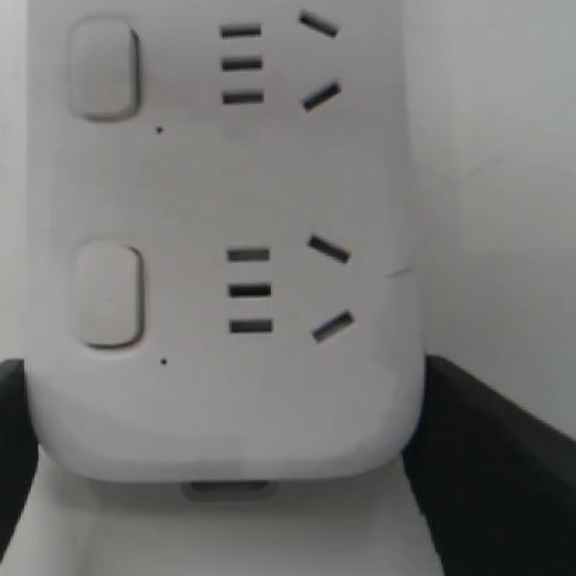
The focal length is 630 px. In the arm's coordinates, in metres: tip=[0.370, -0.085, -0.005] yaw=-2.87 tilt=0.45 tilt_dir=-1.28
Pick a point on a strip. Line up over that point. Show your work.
Strip: at (220, 213)
Spot straight below the gripper: (225, 429)
Gap right in the picture ≈ -0.002 m
Gap up in the picture ≈ 0.039 m
Picture right, in the arm's axes = (cos(yaw), sin(yaw)) = (cos(-2.87), sin(-2.87)) = (-0.963, -0.268)
Picture up, in the arm's axes = (-sin(yaw), cos(yaw)) = (0.268, -0.963)
Move = gap right × picture right + gap up × picture up = -0.002 × (-0.963, -0.268) + 0.039 × (0.268, -0.963) = (0.012, -0.037) m
Target = tip + move = (0.370, -0.085) + (0.012, -0.037) = (0.382, -0.122) m
Distance to move = √(0.012² + (-0.037)²) = 0.039 m
Lined up before moving (within 0.02 m)? 0.039 ≥ 0.02, so no
